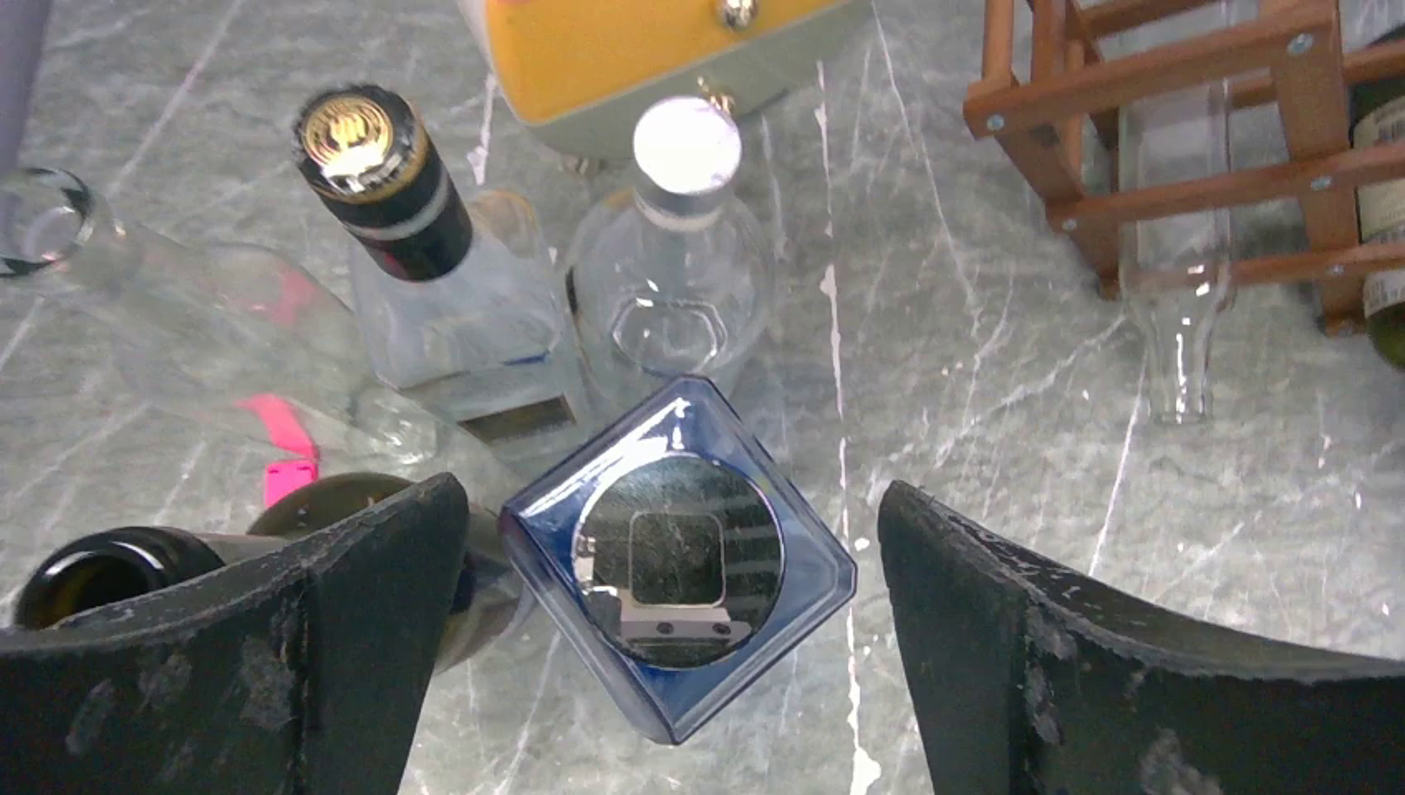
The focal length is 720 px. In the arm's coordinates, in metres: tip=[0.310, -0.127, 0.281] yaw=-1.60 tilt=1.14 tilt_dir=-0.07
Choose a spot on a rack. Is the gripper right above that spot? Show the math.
Rack: pixel (1274, 53)
Going straight down, the gripper lands at: (671, 485)
Offset right in the picture: about 0.217 m
Offset up in the picture: about 0.167 m
Picture right, in the arm's axes = (cos(yaw), sin(yaw)) = (cos(-1.60), sin(-1.60)) = (-0.029, -1.000)
Picture up, in the arm's axes = (-sin(yaw), cos(yaw)) = (1.000, -0.029)
Move = offset right * picture right + offset up * picture up = 0.217 * (-0.029, -1.000) + 0.167 * (1.000, -0.029) = (0.161, -0.222) m
New position = tip + move = (0.310, -0.127) + (0.161, -0.222) = (0.471, -0.349) m
Length of the move = sqrt(0.161^2 + (-0.222)^2) = 0.274 m
Lined up (within 0.02 m)? 0.274 >= 0.02, so no
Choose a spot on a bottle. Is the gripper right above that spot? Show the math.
Bottle: pixel (456, 285)
Going straight down, the gripper lands at: (671, 485)
Offset right in the picture: about -0.061 m
Offset up in the picture: about 0.064 m
Picture right, in the arm's axes = (cos(yaw), sin(yaw)) = (cos(-1.60), sin(-1.60)) = (-0.029, -1.000)
Picture up, in the arm's axes = (-sin(yaw), cos(yaw)) = (1.000, -0.029)
Move = offset right * picture right + offset up * picture up = -0.061 * (-0.029, -1.000) + 0.064 * (1.000, -0.029) = (0.066, 0.059) m
New position = tip + move = (0.310, -0.127) + (0.066, 0.059) = (0.376, -0.068) m
Length of the move = sqrt(0.066^2 + 0.059^2) = 0.089 m
Lined up (within 0.02 m)? 0.089 >= 0.02, so no
